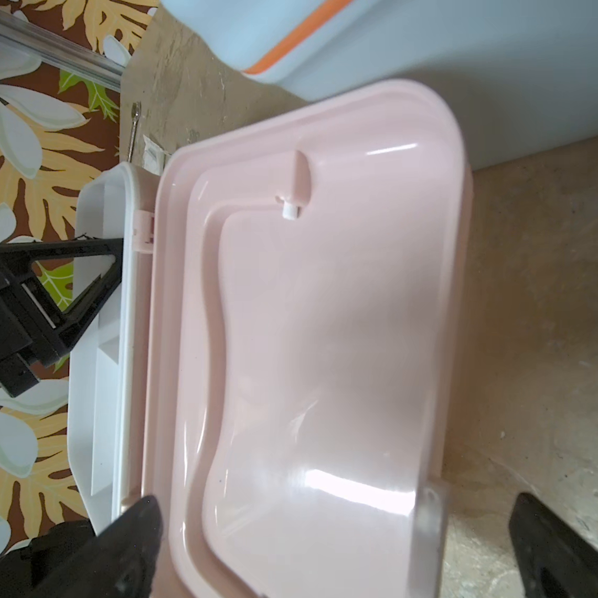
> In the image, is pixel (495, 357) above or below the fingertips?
above
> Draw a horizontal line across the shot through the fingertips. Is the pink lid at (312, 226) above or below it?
above
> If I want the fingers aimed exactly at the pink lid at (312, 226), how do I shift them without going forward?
left by 0.8 cm, up by 5.7 cm
